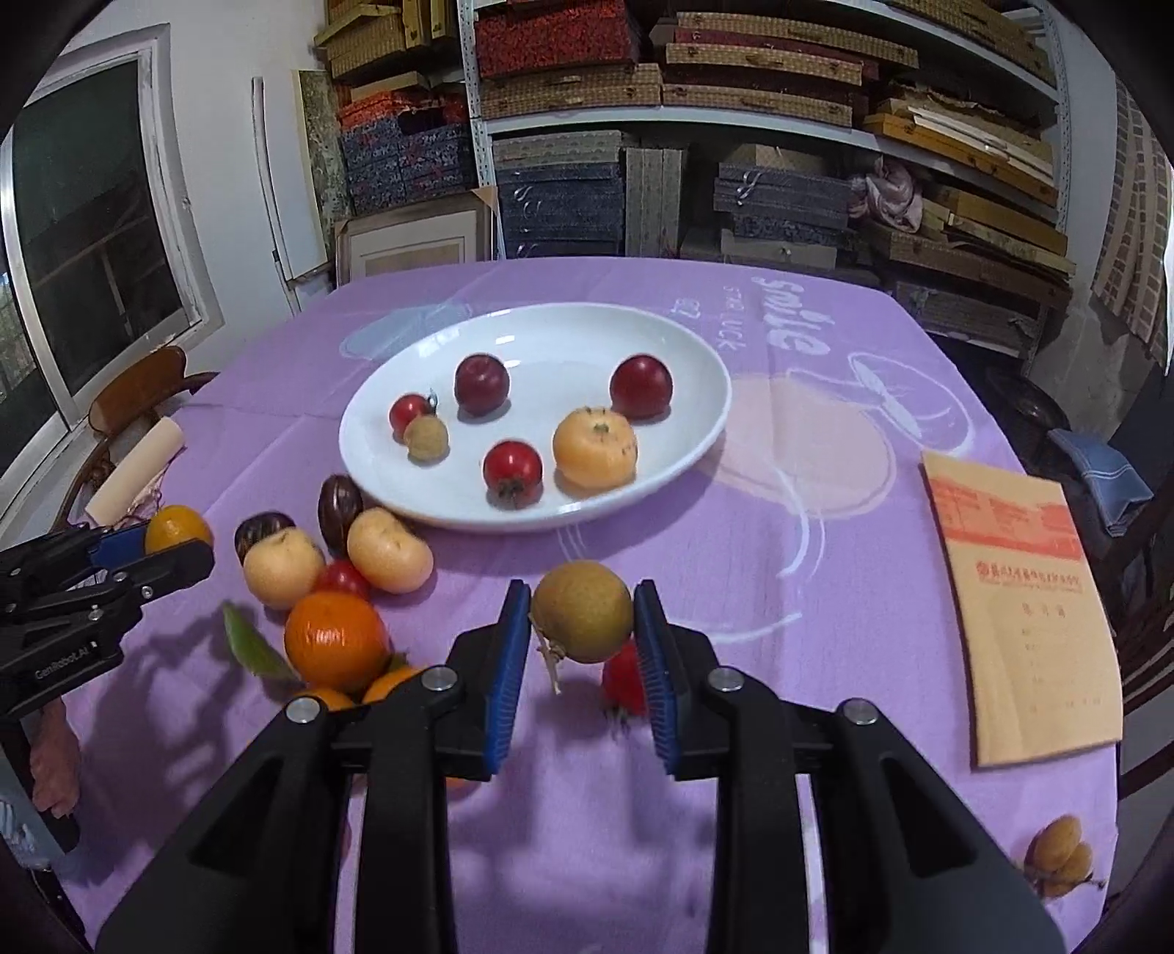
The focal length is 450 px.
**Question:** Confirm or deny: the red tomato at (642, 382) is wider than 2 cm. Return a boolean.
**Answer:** True

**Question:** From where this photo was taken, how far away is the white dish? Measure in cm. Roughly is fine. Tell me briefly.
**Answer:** From the lens, the white dish is about 37 cm away.

